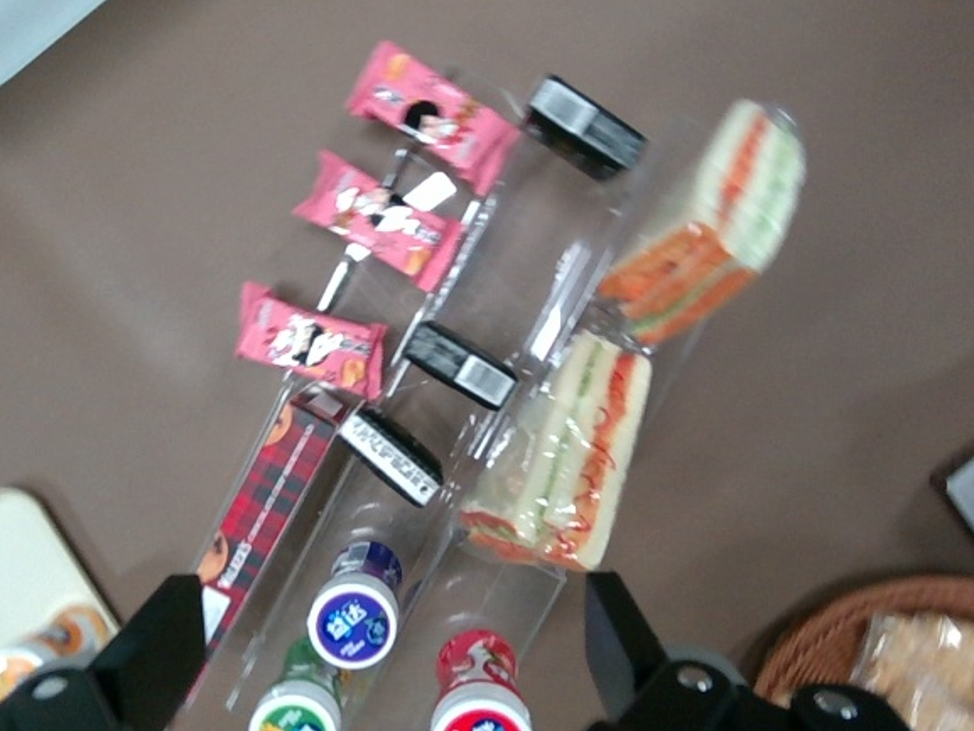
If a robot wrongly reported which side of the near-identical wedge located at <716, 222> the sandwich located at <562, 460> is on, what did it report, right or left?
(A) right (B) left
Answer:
(A)
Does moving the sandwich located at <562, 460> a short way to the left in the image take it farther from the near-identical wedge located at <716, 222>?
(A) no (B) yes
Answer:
(B)
